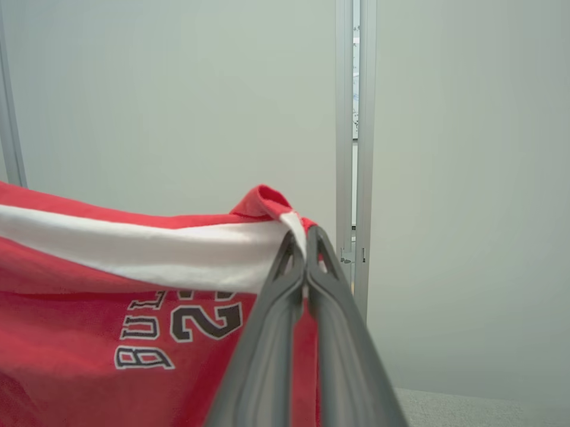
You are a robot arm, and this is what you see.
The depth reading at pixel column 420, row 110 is 18 inches.
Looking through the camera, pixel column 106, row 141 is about 24 inches away.
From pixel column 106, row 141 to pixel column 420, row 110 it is 24 inches.
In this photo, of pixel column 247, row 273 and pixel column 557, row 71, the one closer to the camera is pixel column 247, row 273.
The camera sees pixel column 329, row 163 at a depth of 20 inches.
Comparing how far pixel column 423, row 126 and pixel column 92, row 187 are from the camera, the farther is pixel column 92, row 187.
